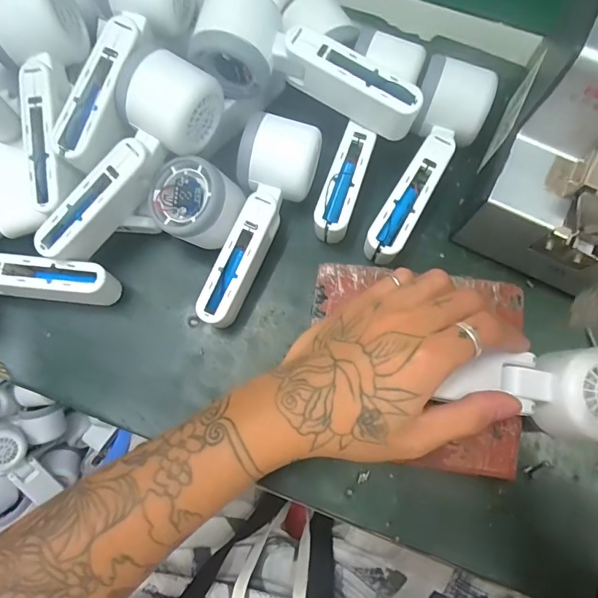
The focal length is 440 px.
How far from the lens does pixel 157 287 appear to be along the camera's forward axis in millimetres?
358

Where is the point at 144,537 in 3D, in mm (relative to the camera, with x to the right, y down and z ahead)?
(-86, 133, 247)

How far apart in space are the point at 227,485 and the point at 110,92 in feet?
0.858

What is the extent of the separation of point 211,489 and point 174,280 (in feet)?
0.557

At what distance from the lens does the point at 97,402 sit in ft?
1.132

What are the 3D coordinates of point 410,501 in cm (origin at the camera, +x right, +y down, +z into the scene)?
(7.9, 14.4, 31.6)

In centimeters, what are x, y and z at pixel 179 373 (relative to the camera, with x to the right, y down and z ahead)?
(-9.2, 5.7, 34.0)

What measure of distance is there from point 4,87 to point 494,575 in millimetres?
510

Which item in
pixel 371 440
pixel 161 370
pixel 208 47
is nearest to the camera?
pixel 371 440

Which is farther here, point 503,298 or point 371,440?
point 503,298

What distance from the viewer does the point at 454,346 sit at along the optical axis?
0.783 ft

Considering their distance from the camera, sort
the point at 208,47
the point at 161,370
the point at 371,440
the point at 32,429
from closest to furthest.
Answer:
the point at 371,440, the point at 208,47, the point at 161,370, the point at 32,429

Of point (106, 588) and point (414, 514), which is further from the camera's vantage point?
point (414, 514)

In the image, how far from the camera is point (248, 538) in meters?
0.469

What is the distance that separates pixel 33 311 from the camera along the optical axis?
13.55 inches

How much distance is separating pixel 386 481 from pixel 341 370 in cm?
12.4

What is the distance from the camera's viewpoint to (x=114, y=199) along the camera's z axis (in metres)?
0.307

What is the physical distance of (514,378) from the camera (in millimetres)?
281

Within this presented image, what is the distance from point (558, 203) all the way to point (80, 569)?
35.6cm

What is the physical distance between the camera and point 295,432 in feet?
0.818

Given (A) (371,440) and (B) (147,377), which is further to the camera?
(B) (147,377)

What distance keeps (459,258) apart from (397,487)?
0.600 ft

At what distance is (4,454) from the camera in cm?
61.5
